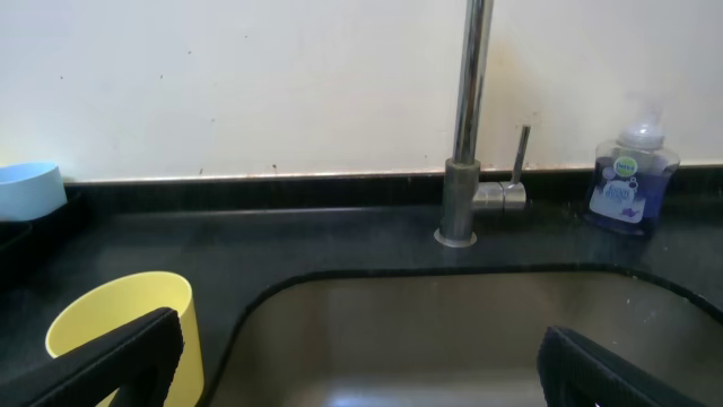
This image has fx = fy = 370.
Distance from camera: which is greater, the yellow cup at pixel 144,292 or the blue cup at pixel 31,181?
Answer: the blue cup
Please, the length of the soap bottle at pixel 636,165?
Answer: 12.4 centimetres
